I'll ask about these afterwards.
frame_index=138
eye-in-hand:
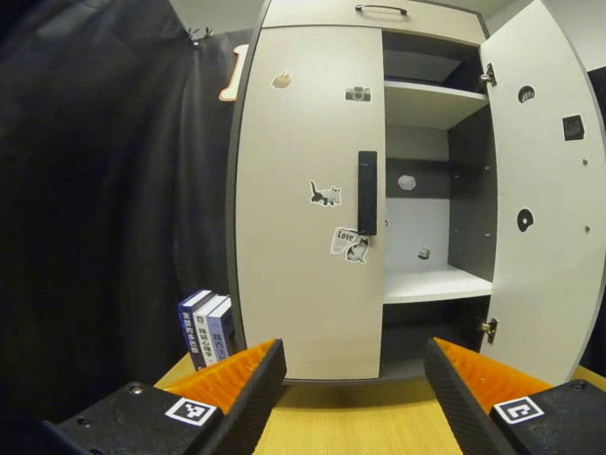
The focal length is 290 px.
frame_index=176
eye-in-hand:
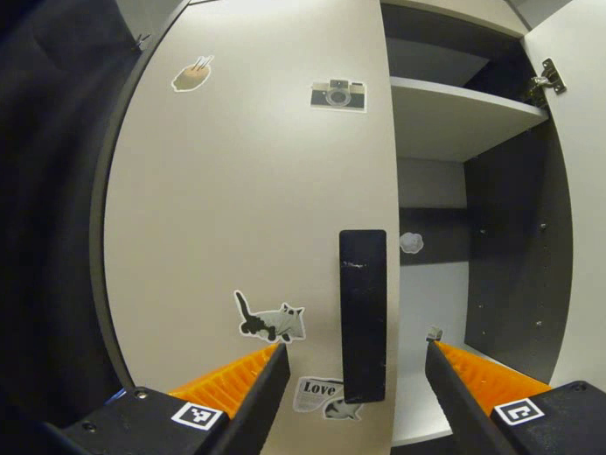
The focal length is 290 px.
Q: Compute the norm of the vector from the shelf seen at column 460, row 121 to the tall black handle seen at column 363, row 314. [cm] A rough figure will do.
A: 32
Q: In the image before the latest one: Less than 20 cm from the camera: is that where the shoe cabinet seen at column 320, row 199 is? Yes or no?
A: no
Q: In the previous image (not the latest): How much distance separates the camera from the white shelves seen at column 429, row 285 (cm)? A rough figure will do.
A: 54
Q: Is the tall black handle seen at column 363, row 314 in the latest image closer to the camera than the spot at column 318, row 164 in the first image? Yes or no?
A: yes
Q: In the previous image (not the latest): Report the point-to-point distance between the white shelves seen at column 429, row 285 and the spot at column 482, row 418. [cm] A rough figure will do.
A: 53
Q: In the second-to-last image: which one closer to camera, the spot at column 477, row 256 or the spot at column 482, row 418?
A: spot at column 482, row 418
